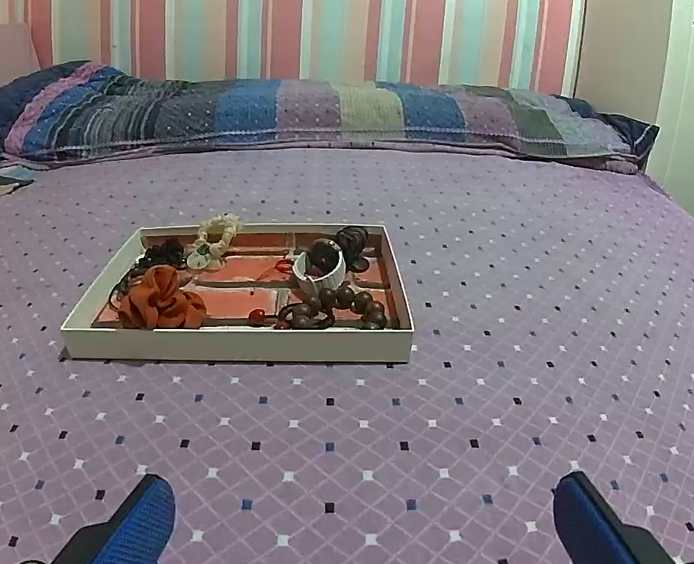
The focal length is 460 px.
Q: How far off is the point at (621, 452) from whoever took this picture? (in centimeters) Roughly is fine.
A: The point at (621, 452) sits about 31 cm away.
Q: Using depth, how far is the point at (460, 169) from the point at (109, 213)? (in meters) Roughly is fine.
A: Roughly 0.75 m.
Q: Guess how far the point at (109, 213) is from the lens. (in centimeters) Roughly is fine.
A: Roughly 75 cm from the viewpoint.
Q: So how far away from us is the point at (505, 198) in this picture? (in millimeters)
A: It's 860 mm away.
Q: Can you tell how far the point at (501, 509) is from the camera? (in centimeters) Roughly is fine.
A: It's about 27 cm away.
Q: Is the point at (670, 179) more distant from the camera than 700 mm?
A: Yes.
